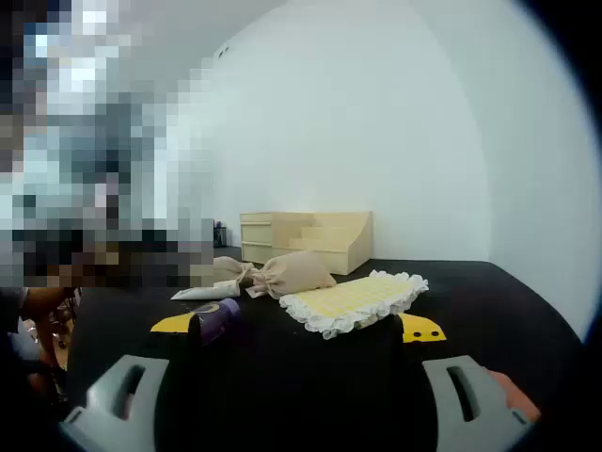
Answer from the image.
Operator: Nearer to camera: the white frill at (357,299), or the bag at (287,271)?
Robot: white frill
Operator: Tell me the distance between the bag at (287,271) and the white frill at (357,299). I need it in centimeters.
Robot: 11.3
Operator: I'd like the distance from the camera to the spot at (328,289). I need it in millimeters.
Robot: 284
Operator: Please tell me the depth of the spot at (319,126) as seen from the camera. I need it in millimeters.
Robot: 682
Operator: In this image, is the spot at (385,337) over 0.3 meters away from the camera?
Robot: no
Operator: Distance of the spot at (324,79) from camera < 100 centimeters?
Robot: yes
